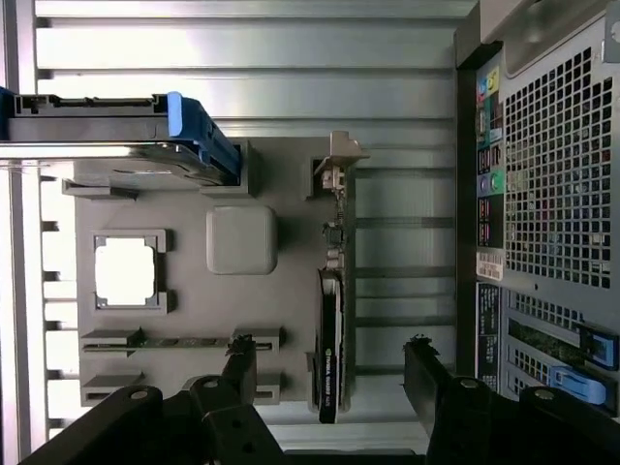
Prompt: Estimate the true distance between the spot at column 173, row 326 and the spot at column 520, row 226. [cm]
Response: 25.7 cm

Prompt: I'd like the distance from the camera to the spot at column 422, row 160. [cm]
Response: 30.2 cm

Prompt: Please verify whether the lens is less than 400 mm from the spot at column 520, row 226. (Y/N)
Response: Y

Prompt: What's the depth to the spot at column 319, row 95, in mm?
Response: 300 mm

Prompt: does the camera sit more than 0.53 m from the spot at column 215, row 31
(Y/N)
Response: N

